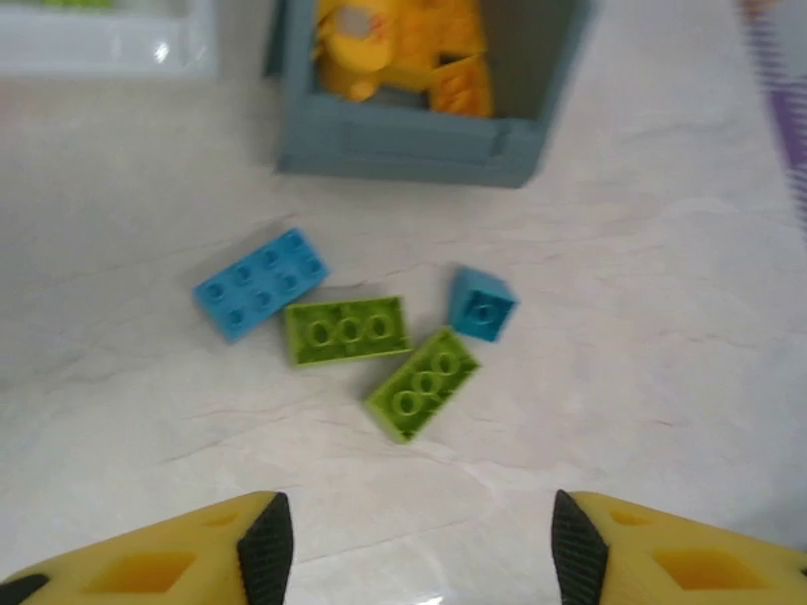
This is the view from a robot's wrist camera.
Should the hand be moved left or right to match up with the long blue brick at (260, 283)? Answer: Left
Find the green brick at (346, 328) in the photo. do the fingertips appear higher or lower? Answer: Lower
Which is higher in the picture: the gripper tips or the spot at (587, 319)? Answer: The spot at (587, 319)
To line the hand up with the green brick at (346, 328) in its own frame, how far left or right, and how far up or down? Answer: Left 3.8 cm; down 5.3 cm
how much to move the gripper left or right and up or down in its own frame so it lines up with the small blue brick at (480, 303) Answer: Right 3.6 cm; down 5.3 cm
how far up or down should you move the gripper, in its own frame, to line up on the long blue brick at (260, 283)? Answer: Down 2.6 cm
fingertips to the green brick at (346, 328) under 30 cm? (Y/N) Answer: Y
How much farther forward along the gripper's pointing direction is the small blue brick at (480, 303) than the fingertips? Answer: 21.3 cm
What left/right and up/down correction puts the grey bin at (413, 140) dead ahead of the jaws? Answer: Left 0.3 cm; up 3.7 cm
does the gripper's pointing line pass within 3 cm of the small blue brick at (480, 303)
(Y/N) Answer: N
